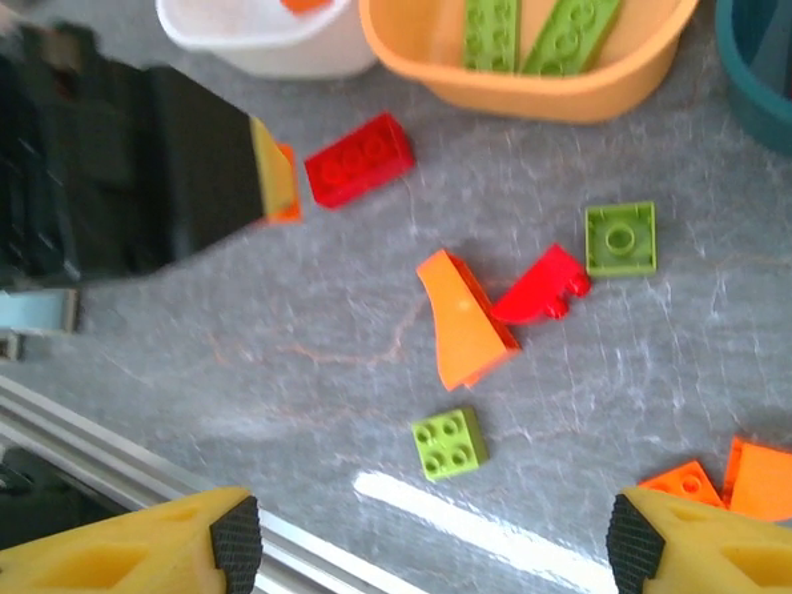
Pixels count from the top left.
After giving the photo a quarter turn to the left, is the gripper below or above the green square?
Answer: below
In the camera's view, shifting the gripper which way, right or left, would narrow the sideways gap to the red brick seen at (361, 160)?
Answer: left
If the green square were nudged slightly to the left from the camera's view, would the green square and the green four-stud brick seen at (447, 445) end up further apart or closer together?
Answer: closer together
